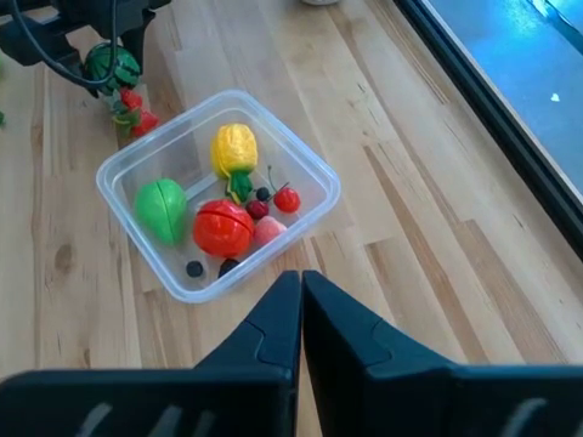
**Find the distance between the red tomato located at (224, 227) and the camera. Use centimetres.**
34.5 cm

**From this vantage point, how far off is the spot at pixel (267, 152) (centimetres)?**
43.8 cm

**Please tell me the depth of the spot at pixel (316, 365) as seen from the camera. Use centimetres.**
8.8 cm

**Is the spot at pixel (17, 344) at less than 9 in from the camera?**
Nope

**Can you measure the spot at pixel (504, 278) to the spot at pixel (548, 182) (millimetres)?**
111 mm

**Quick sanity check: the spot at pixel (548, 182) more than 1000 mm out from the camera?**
Nope

